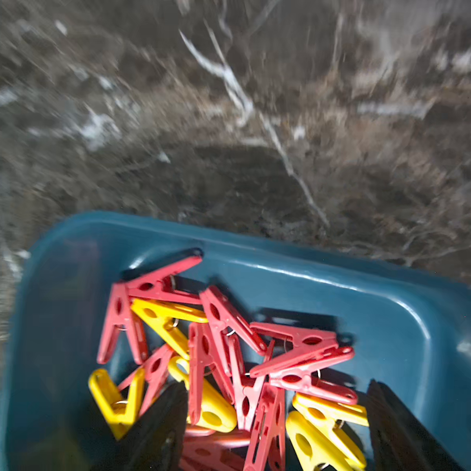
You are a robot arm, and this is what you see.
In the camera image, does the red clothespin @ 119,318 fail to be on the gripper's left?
no

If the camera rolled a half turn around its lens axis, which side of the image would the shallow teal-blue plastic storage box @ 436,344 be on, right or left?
left

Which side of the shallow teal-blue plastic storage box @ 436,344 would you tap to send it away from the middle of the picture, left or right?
left

